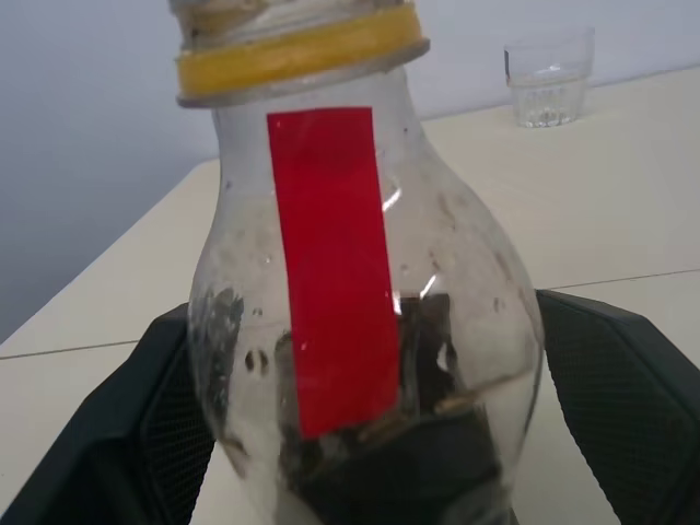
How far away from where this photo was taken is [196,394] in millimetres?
73

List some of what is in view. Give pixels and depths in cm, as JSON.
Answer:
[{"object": "drink", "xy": [438, 439], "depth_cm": 7.0}]

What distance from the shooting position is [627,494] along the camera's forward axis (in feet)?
0.223

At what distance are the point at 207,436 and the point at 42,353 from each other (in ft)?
0.889

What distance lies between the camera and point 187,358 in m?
0.072

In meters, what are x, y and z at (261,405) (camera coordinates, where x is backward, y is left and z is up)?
(-0.067, 0.014, -0.022)

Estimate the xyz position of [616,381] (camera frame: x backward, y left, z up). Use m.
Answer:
(-0.069, -0.042, -0.019)

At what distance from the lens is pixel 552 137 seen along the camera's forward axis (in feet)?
1.355

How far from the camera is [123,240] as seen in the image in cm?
42.0

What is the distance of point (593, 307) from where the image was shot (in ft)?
0.260

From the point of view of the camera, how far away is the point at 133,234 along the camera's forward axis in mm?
426

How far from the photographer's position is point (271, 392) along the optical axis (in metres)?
0.066

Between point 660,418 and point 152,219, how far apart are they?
471mm
